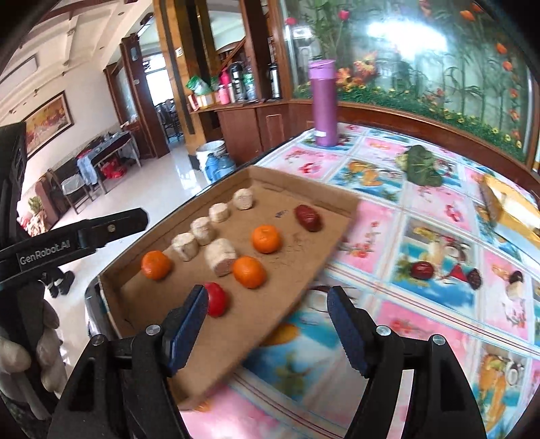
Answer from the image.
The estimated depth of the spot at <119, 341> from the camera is 6 centimeters.
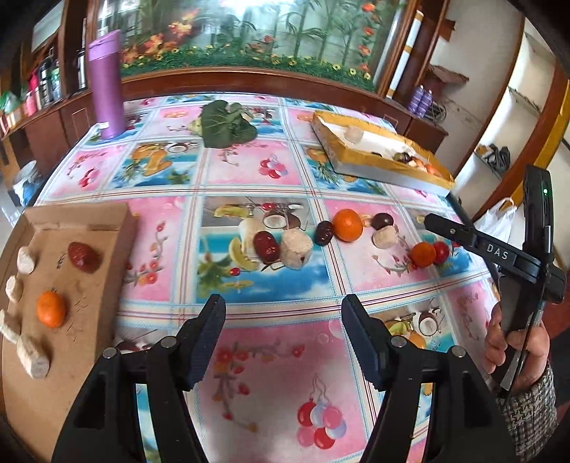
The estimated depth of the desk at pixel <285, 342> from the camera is 16 centimeters.
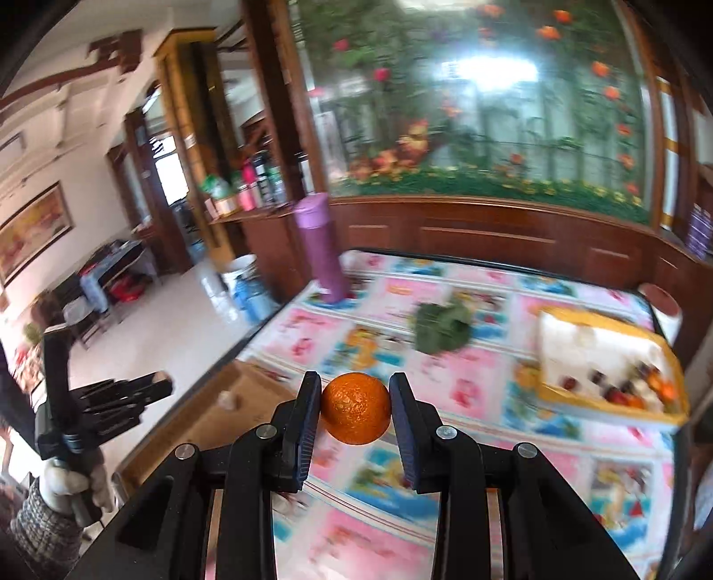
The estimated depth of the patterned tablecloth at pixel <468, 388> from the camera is 34 centimeters.
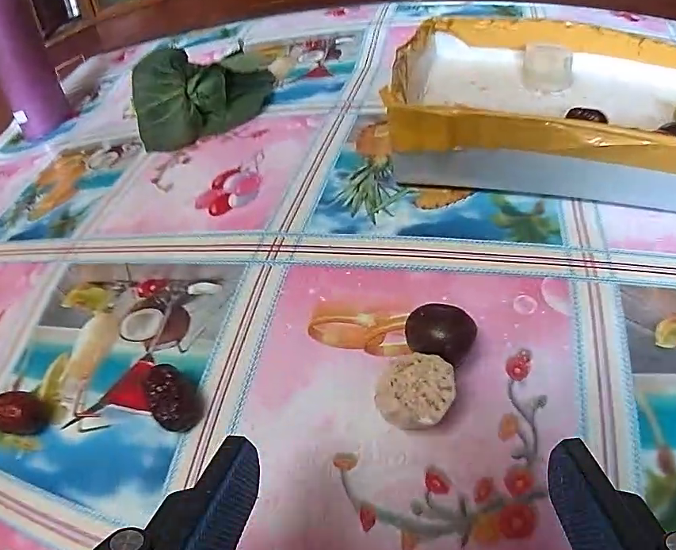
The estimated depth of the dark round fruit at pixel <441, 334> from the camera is 16 centimeters.
